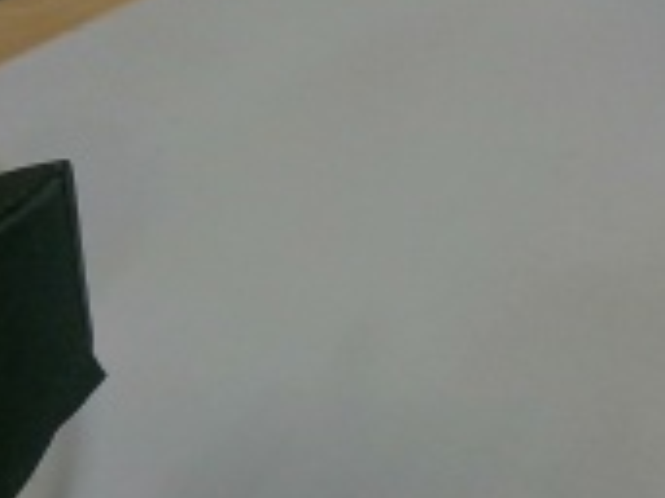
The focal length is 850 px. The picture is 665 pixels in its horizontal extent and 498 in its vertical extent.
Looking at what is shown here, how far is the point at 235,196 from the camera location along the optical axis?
33.8 cm

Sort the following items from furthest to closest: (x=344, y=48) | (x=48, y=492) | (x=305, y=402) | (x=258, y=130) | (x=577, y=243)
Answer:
(x=344, y=48), (x=258, y=130), (x=577, y=243), (x=305, y=402), (x=48, y=492)

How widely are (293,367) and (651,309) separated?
122 millimetres

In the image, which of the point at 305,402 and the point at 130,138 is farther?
the point at 130,138

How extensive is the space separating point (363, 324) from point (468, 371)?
0.039 m

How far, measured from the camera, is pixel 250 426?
0.267m

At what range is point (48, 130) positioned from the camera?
0.376 metres

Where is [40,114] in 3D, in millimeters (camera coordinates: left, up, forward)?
(128, 60, 384)

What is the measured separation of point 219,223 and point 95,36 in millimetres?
156

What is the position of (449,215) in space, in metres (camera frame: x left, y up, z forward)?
(-0.045, 0.013, 0.321)

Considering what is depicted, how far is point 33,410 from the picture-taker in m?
0.083

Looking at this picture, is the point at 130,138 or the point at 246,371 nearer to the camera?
the point at 246,371

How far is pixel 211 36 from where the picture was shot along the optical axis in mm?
419

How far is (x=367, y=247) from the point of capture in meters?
0.314

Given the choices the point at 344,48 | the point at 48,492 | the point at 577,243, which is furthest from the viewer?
the point at 344,48

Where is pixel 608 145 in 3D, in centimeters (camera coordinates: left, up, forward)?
(-11.5, 4.3, 34.1)

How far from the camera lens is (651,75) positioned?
14.58 inches

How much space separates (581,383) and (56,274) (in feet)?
0.698

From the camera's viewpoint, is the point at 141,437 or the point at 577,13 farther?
the point at 577,13

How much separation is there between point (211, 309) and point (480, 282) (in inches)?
3.68

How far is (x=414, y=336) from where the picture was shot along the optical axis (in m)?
0.283

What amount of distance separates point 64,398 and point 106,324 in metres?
0.218

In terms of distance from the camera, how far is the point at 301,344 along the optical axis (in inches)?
11.27
